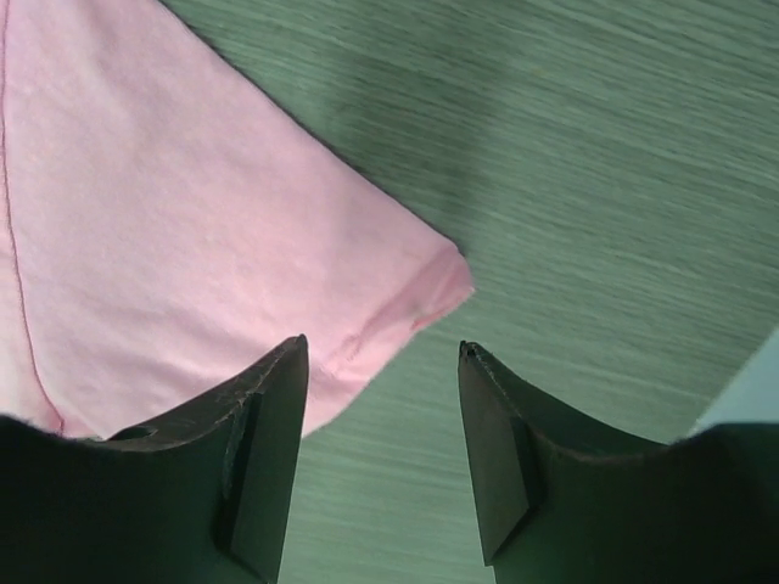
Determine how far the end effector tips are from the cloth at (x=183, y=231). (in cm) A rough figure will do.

9

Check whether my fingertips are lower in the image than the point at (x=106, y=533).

no

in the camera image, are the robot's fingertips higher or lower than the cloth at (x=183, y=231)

lower

